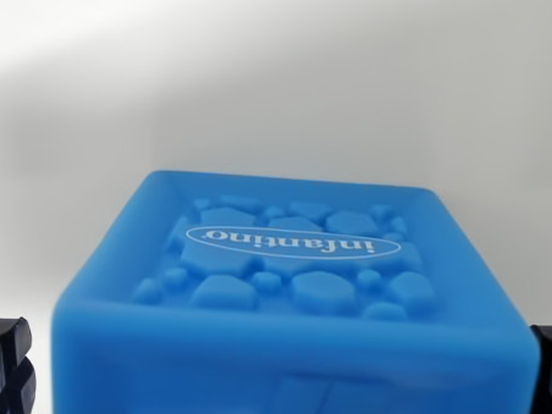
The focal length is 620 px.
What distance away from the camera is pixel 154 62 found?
0.107 meters

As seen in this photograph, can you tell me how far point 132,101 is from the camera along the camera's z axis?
11.0 cm

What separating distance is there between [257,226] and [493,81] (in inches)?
1.97

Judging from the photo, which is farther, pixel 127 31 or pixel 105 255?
pixel 127 31

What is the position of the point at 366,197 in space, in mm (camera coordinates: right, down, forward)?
(16, -2, 109)

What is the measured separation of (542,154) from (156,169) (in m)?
0.070

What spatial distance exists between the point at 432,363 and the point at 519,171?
0.182ft

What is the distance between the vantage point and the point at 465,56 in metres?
0.106

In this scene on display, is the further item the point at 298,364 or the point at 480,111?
the point at 480,111

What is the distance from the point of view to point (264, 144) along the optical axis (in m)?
0.112

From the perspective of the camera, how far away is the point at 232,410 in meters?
0.072

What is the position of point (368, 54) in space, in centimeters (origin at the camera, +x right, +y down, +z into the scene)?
(1.6, -2.7, 10.6)

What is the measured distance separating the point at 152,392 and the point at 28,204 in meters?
0.059

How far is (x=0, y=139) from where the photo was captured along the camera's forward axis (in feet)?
0.368

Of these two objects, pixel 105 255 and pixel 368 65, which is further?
pixel 368 65

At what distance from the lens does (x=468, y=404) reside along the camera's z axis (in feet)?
0.240

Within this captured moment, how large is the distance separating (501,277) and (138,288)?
74 mm

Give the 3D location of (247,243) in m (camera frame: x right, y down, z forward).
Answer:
(-0.004, 0.005, 0.087)

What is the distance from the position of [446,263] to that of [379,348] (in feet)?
0.074

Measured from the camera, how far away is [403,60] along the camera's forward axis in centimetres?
10.6

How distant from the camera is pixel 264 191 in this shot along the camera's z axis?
10.8 cm
